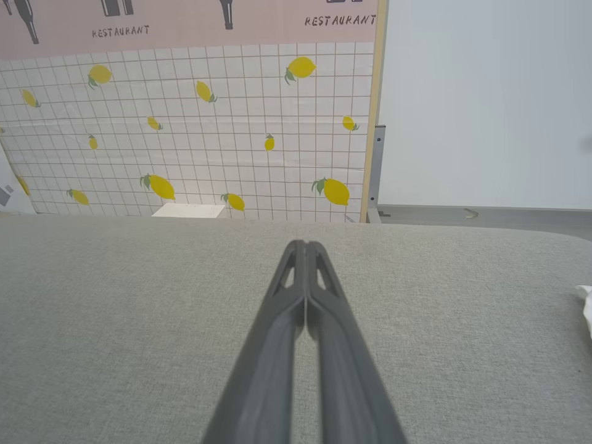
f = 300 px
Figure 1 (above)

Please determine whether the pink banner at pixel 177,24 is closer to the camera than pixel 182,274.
Nope

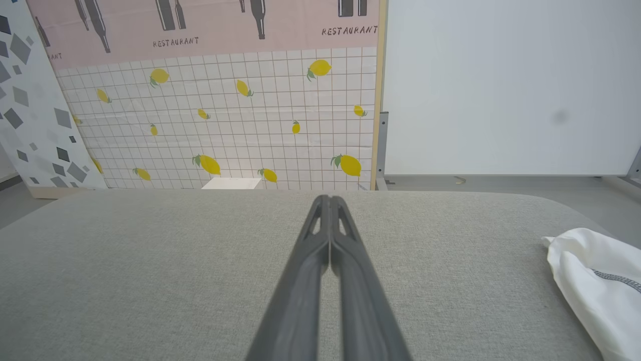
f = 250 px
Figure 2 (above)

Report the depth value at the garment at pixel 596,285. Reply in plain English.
The range from the camera to the garment at pixel 596,285 is 0.222 m.

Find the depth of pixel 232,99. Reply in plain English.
The photo places pixel 232,99 at a depth of 0.906 m.

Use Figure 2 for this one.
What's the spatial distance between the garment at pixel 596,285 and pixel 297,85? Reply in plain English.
The distance separating the garment at pixel 596,285 and pixel 297,85 is roughly 0.842 m.

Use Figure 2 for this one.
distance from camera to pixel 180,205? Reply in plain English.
The distance between the lens and pixel 180,205 is 0.453 m.

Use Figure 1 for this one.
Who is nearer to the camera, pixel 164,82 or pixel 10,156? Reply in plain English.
Comparing how far pixel 164,82 and pixel 10,156 are from the camera, the nearer is pixel 164,82.

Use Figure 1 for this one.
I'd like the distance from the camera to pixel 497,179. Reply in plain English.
The photo places pixel 497,179 at a depth of 1.036 m.

